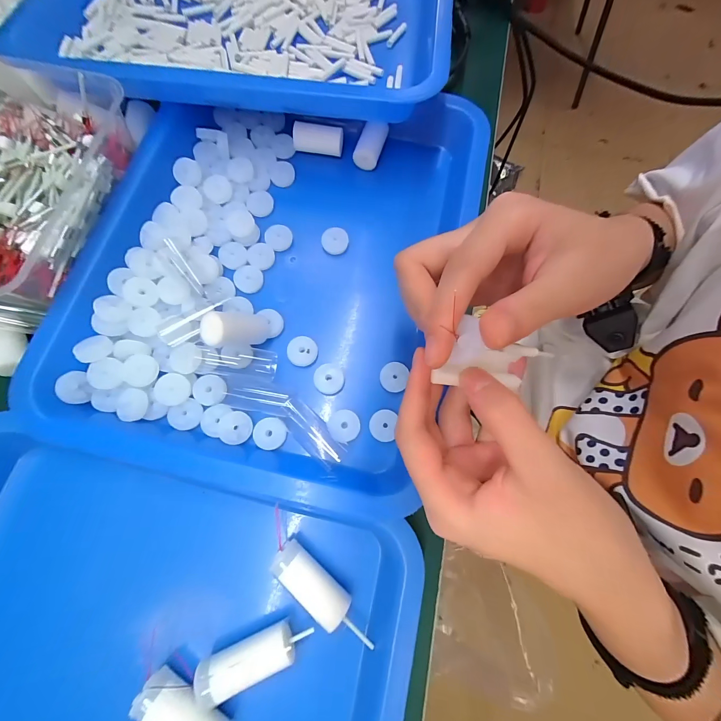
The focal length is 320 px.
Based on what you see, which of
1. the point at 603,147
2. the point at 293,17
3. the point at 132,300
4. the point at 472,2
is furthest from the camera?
the point at 603,147

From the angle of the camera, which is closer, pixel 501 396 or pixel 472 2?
pixel 501 396

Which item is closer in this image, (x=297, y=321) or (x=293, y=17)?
(x=297, y=321)

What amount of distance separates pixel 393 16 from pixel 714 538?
46.4 cm

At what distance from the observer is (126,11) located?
0.28 metres

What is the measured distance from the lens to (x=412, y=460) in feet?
0.49

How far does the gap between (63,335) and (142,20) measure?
0.951 feet

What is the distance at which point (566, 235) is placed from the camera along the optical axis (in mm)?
142

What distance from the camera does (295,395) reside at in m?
0.22

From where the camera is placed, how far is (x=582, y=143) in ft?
4.36

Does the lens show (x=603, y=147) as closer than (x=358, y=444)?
No

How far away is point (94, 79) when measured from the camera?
0.22m

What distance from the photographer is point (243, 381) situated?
220mm

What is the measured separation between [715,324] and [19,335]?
45.6 centimetres

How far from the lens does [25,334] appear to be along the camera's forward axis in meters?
0.21

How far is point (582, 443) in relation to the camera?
27.8cm

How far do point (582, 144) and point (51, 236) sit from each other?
1798 mm

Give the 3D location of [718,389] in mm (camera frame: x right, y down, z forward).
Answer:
(226, 18, 200)

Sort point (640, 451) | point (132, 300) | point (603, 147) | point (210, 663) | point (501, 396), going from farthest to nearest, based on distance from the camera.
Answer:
point (603, 147)
point (640, 451)
point (132, 300)
point (210, 663)
point (501, 396)

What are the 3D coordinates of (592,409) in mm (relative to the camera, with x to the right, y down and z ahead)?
(212, 45, 289)

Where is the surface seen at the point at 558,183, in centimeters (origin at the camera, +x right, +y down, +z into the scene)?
(86.2, -77.1, 137.9)

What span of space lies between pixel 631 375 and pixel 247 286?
1.099 feet

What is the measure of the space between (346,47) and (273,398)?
0.974ft
